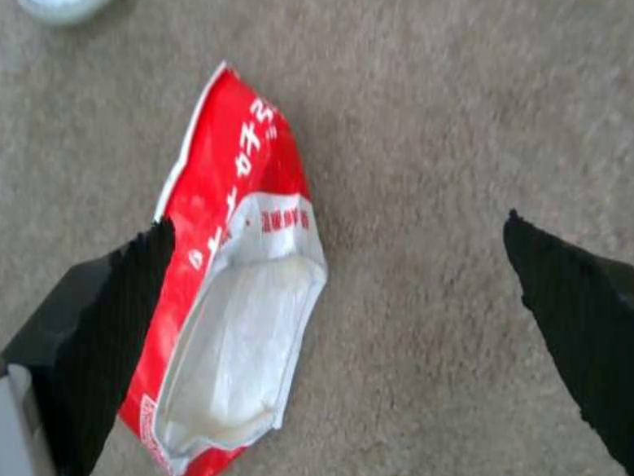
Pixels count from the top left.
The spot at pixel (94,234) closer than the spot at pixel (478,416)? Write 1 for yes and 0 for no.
0
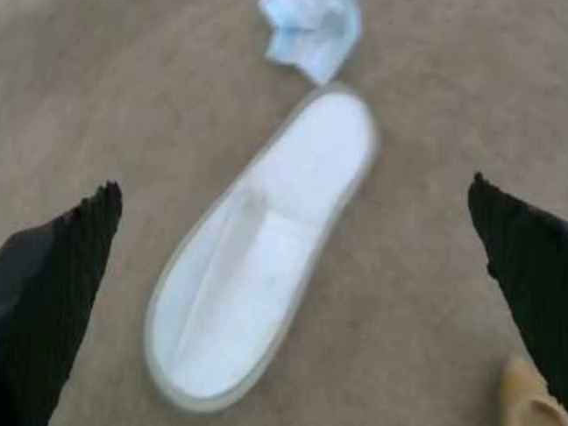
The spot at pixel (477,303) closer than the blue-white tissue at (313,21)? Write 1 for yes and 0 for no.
1
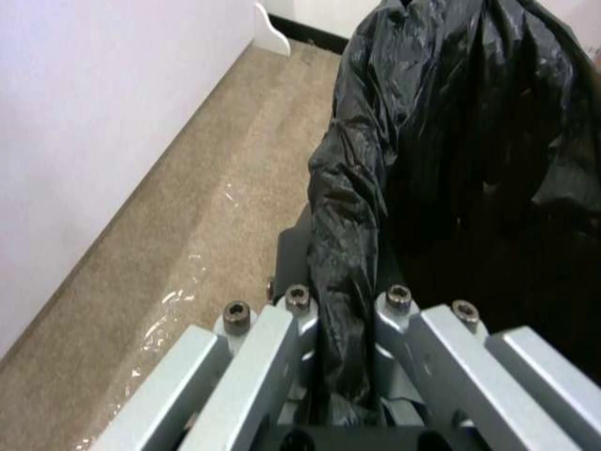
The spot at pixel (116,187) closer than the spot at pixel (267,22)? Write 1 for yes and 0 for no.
1
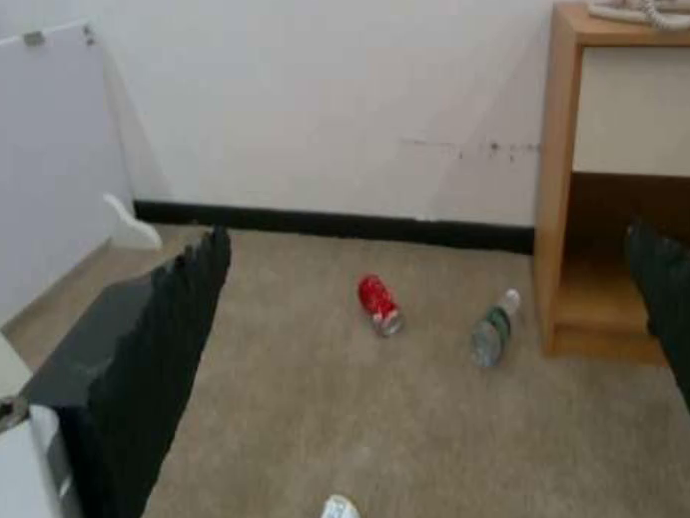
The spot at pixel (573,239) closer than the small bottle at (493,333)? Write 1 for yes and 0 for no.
0
